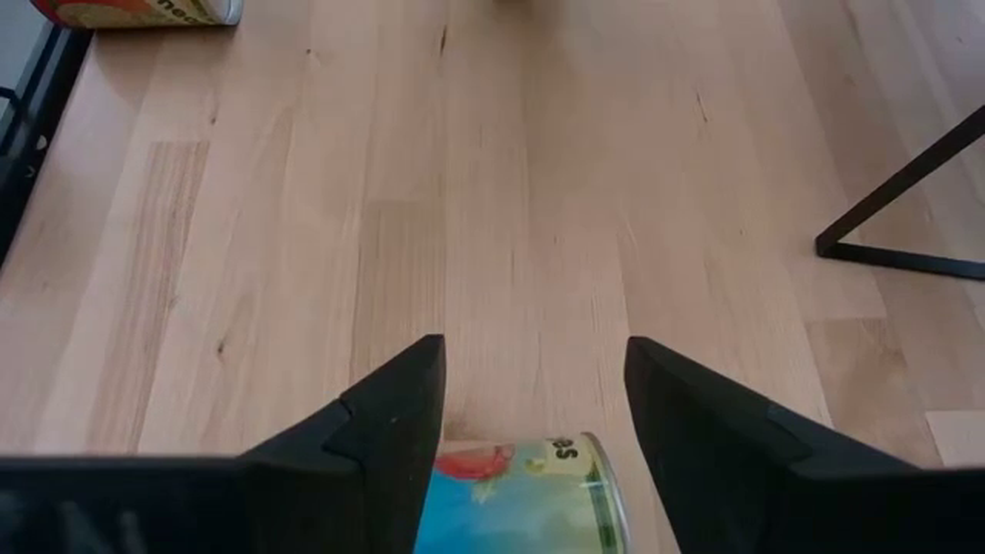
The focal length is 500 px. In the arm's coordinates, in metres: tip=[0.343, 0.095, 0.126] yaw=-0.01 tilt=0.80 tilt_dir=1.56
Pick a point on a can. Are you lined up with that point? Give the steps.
Can: pixel (520, 499)
Going straight down, the gripper lands at: (513, 442)
Error right in the image ≈ -0.001 m
Error up in the image ≈ -0.026 m
Image right, in the arm's axes = (cos(yaw), sin(yaw)) = (cos(-0.01), sin(-0.01)) = (1.000, -0.010)
Image up, in the arm's axes = (-sin(yaw), cos(yaw)) = (0.010, 1.000)
Move = error right · image right + error up · image up = -0.001 · (1.000, -0.010) + (-0.026) · (0.010, 1.000) = (-0.001, -0.026) m
Goal = tip + move = (0.343, 0.095) + (-0.001, -0.026) = (0.342, 0.069) m
Length of the move = √((-0.001)² + (-0.026)²) = 0.026 m
Lined up (within 0.02 m)? 0.026 ≥ 0.02, so no
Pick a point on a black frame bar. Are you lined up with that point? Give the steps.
Black frame bar: pixel (878, 200)
Going straight down, the gripper lands at: (513, 442)
Error right in the image ≈ 0.173 m
Error up in the image ≈ 0.103 m
Image right, in the arm's axes = (cos(yaw), sin(yaw)) = (cos(-0.01), sin(-0.01)) = (1.000, -0.010)
Image up, in the arm's axes = (-sin(yaw), cos(yaw)) = (0.010, 1.000)
Move = error right · image right + error up · image up = 0.173 · (1.000, -0.010) + 0.103 · (0.010, 1.000) = (0.174, 0.101) m
Goal = tip + move = (0.343, 0.095) + (0.174, 0.101) = (0.517, 0.196) m
Length of the move = √(0.174² + 0.101²) = 0.201 m
Lined up (within 0.02 m)? 0.201 ≥ 0.02, so no
